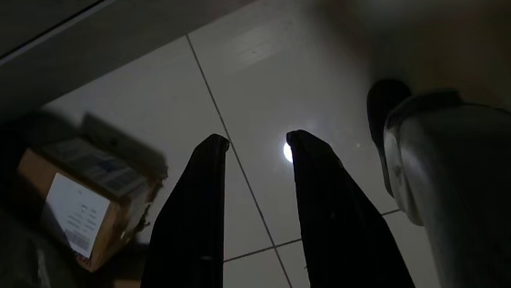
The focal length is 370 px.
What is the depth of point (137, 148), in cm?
75.3
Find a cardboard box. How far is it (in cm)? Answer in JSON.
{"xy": [97, 198], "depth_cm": 56.7}
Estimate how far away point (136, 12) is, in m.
0.41
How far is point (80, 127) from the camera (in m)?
0.78
